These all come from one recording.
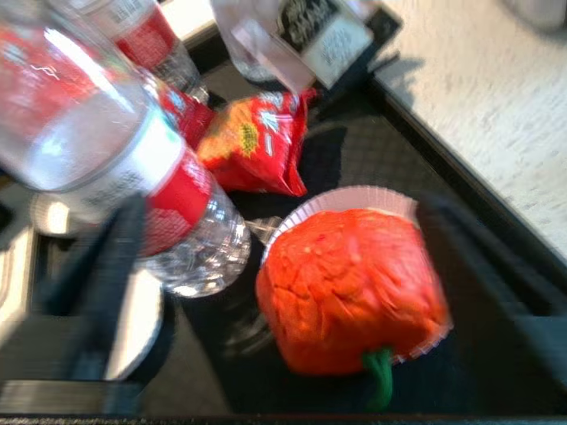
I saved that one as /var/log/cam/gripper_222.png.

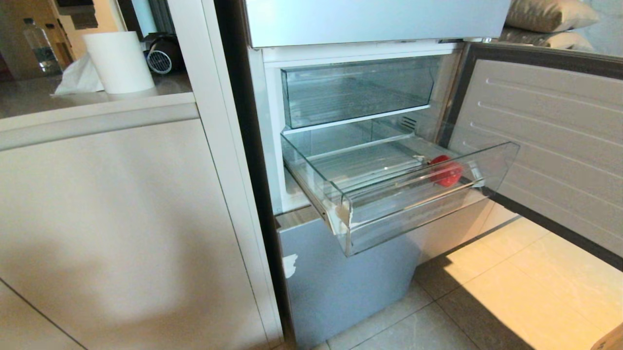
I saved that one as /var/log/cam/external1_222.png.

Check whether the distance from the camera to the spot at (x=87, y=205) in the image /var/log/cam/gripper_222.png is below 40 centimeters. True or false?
true

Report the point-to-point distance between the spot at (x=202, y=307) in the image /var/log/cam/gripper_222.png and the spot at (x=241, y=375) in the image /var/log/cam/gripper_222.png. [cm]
approximately 5.5 centimeters

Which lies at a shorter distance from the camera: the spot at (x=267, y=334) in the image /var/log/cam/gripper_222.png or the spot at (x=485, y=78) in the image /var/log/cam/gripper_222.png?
the spot at (x=267, y=334) in the image /var/log/cam/gripper_222.png

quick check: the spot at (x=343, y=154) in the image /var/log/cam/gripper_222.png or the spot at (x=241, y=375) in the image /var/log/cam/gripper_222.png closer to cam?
the spot at (x=241, y=375) in the image /var/log/cam/gripper_222.png

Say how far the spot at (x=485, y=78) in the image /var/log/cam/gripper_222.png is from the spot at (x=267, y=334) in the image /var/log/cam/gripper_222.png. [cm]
approximately 24.2 centimeters

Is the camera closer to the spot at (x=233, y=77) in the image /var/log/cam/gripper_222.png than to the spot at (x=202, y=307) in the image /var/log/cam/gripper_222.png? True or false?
false

